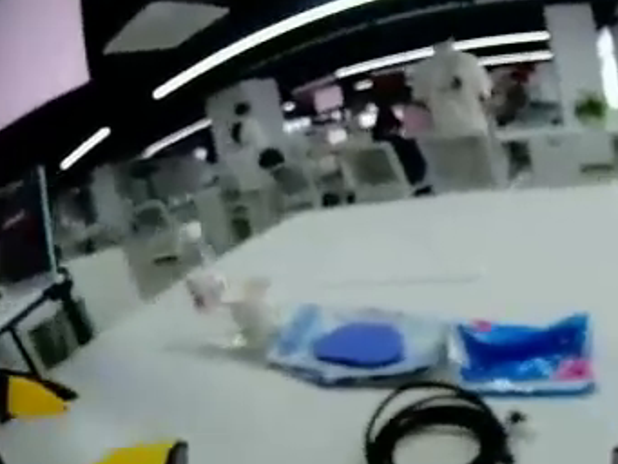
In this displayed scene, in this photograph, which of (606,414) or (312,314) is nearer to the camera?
(606,414)

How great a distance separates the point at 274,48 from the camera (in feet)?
17.265

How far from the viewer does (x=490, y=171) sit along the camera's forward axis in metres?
2.040

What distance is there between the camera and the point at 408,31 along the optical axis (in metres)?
4.888

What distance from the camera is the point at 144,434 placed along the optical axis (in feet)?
1.217

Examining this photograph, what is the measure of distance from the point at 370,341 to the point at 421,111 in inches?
105.86

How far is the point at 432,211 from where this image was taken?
95.9cm

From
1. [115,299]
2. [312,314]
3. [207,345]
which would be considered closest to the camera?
[312,314]

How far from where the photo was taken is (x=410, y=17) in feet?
15.427

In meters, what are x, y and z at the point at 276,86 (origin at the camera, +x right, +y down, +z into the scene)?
(-0.570, -2.212, 5.574)

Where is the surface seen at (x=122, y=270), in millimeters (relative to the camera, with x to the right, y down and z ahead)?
(-1150, 196, 2145)

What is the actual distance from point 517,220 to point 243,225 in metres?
3.761

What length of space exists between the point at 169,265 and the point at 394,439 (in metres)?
3.472

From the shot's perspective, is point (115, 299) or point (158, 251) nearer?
point (115, 299)

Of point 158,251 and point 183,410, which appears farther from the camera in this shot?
point 158,251

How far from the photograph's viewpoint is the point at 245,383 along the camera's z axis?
16.75 inches

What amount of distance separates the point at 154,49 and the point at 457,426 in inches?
164.82

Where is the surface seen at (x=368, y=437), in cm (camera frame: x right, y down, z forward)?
(4.2, 16.3, 27.3)

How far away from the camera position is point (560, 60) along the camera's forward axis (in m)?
4.177

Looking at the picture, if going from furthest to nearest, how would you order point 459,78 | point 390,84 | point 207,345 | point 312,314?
point 390,84 → point 459,78 → point 207,345 → point 312,314

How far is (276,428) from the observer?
0.332m

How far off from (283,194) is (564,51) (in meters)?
4.349

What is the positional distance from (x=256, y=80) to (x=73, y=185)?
3.068 m
